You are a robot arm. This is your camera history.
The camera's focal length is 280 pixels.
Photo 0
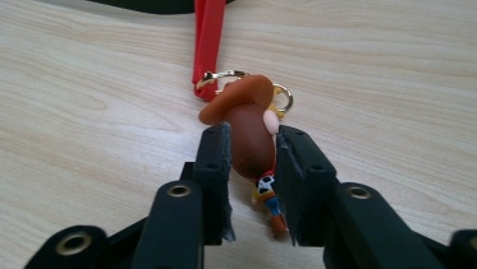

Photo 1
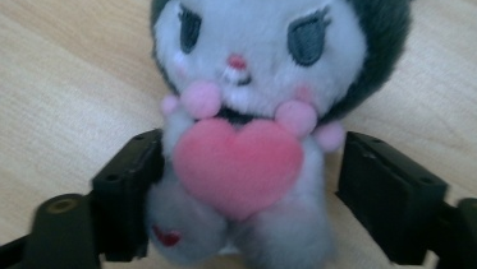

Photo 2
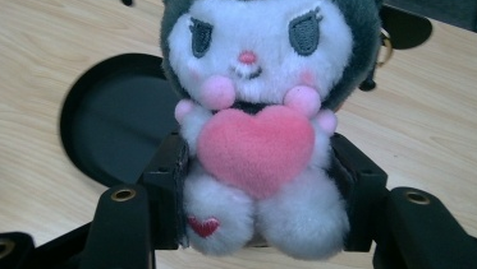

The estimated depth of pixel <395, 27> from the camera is 15 cm.
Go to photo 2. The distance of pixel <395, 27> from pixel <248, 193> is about 13 cm.
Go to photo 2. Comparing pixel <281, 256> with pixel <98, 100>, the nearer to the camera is pixel <281, 256>.
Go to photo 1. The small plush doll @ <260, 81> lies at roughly 6 cm from the camera.
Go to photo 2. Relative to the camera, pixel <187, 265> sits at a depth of 28 cm.
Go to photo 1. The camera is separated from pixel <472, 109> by 11 cm.
